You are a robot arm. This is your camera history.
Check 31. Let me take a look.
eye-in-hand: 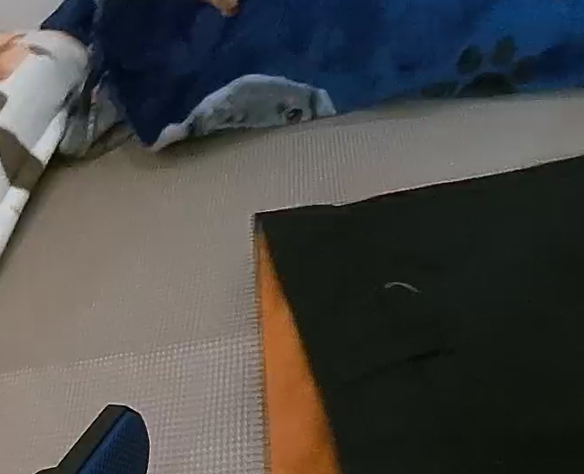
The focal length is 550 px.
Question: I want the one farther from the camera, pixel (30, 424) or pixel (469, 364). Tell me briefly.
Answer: Farther: pixel (30, 424)

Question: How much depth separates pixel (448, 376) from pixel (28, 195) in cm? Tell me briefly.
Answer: About 17.0 centimeters further away.

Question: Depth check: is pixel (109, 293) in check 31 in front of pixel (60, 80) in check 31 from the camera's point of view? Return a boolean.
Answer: true

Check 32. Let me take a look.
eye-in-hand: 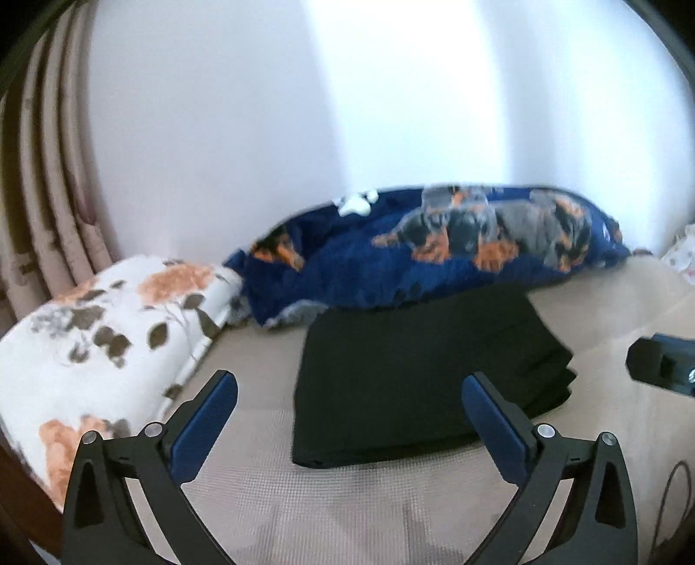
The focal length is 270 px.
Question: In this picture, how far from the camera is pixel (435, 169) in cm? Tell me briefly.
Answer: 49.5 centimeters, roughly.

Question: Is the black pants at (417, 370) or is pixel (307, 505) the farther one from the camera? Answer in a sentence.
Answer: The black pants at (417, 370) are the farther one.

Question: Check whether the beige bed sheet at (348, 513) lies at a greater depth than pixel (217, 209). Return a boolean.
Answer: false

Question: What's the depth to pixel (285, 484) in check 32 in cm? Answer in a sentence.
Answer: The camera is 20.6 centimeters from pixel (285, 484) in check 32.

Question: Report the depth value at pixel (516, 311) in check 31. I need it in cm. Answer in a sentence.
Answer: Pixel (516, 311) in check 31 sits about 23.0 centimeters away.

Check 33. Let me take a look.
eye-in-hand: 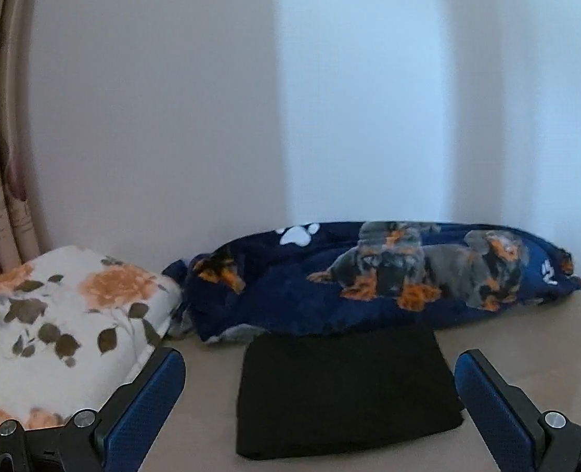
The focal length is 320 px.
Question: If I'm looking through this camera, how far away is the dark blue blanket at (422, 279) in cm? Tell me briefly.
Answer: 55.4 centimeters or so.

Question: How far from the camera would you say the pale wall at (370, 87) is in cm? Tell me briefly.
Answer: Close to 60.5 centimeters.

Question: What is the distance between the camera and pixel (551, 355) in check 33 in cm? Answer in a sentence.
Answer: The camera is 41.3 centimeters from pixel (551, 355) in check 33.

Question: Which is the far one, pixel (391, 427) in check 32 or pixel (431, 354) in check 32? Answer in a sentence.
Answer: That would be pixel (431, 354) in check 32.

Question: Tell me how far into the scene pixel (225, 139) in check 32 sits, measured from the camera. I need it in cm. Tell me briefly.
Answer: 48.0 centimeters, roughly.

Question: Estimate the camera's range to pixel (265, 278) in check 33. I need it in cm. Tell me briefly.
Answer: Approximately 61.9 centimeters.

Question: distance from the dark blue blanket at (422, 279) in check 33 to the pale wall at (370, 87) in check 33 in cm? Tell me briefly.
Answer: Just about 40.6 centimeters.

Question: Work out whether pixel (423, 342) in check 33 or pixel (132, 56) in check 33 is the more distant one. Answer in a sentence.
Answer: Pixel (132, 56) in check 33 is the more distant one.

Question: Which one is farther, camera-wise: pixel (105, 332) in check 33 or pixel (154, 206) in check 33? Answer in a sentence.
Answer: Pixel (154, 206) in check 33 is the farther one.

